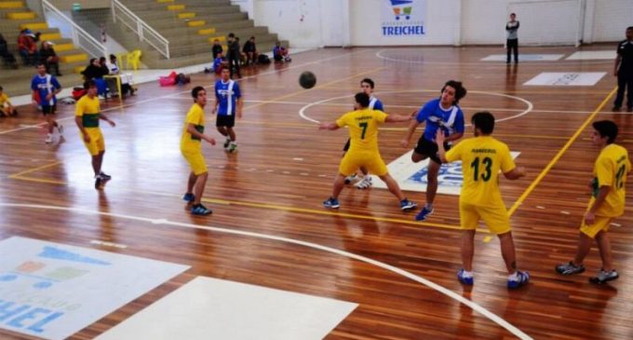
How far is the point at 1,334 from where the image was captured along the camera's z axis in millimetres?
5609

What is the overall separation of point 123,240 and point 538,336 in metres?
5.00

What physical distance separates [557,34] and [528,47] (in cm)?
140

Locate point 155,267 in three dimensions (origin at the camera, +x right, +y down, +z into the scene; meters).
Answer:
(-1.77, 1.08, 6.94)

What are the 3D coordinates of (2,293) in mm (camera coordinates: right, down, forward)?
(-3192, 1258, 6406)

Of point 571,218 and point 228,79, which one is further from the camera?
point 228,79

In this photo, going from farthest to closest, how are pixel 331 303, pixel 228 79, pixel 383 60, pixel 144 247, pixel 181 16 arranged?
pixel 181 16 > pixel 383 60 > pixel 228 79 > pixel 144 247 > pixel 331 303

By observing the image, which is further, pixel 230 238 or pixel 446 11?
pixel 446 11

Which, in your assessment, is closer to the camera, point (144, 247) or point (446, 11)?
point (144, 247)

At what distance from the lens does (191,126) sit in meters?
8.36

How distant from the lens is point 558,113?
14.4 m

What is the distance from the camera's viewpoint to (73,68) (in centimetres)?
2466

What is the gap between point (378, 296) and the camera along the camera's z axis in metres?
6.06

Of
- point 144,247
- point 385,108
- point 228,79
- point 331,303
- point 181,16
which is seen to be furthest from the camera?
point 181,16

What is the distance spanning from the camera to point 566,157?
34.9ft

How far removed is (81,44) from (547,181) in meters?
22.6

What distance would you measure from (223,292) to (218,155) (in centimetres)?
611

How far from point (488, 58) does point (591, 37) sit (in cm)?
621

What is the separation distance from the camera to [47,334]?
556 centimetres

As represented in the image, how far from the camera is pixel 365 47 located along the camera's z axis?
3372 cm

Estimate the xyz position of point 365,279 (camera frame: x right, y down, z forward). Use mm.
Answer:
(499, 1122, 6441)

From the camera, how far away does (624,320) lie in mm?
5379

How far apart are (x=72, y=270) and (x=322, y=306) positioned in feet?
9.60
